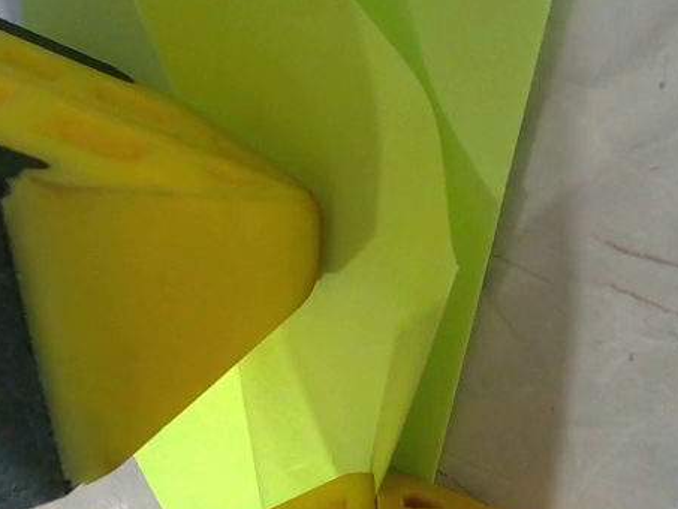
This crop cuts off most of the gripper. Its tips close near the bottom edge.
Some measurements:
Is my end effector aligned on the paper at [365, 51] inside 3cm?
no

